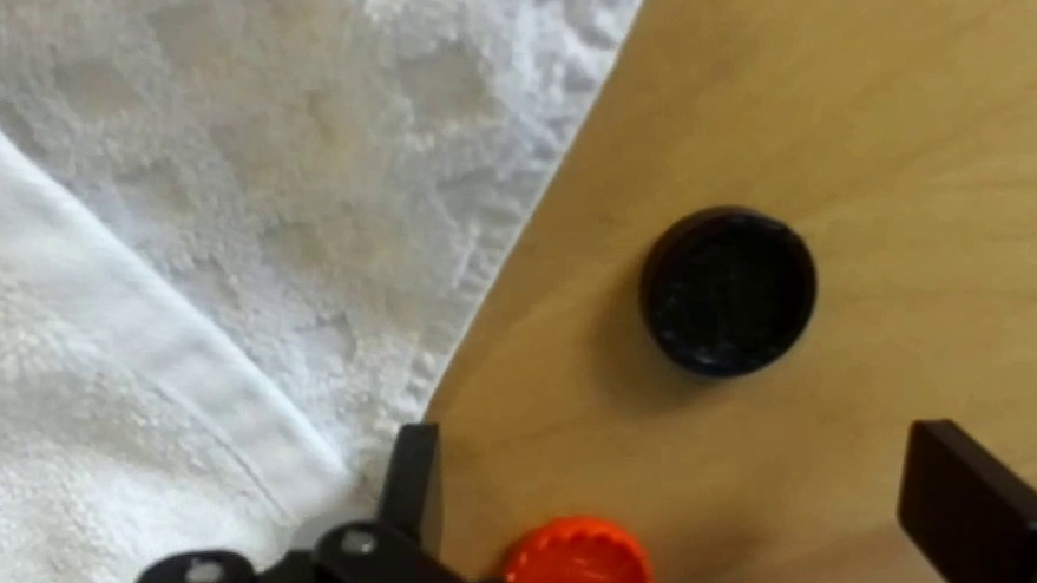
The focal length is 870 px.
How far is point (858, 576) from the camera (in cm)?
19.1
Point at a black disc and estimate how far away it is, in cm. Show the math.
Position in the image: (727, 279)
Edge pixels: (641, 292), (815, 292)
Size in pixels = 815 − 641 = 174 px
True size ≈ 3.2 cm
Distance = focal length × true size / size in pixels = 870 × 3.2 / 174 = 16.0 cm
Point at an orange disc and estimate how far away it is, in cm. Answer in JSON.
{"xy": [581, 568], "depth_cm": 17.7}
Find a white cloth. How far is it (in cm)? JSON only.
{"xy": [81, 388], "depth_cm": 13.8}
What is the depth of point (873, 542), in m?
0.187
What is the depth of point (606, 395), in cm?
16.7
